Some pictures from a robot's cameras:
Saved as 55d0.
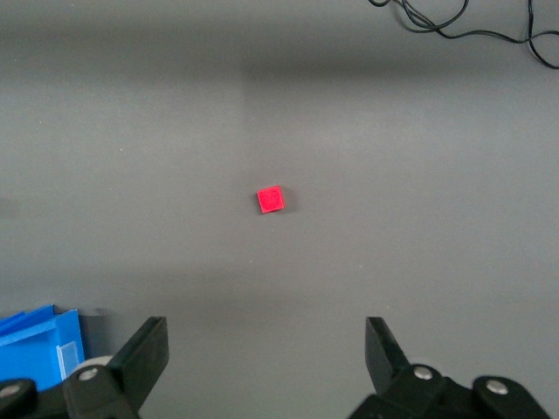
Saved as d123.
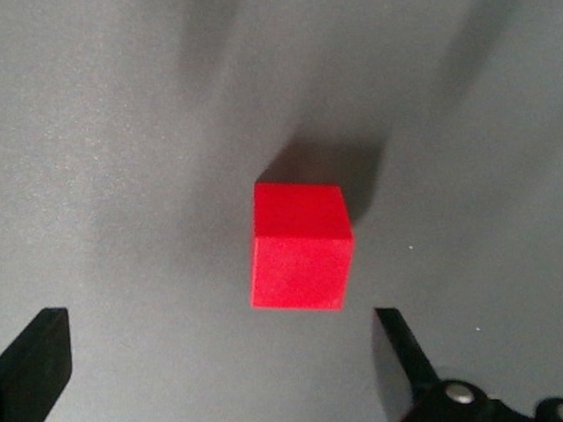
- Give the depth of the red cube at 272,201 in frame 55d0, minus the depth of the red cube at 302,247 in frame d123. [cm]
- 38cm
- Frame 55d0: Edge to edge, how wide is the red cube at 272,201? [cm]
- approx. 4cm
